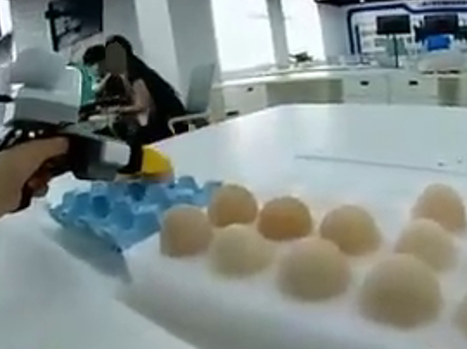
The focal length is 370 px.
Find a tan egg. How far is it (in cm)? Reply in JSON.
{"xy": [312, 273], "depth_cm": 19.3}
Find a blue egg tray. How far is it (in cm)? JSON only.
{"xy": [116, 213], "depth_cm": 36.8}
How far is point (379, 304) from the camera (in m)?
0.164
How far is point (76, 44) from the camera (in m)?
1.790
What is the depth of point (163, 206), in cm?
36.2
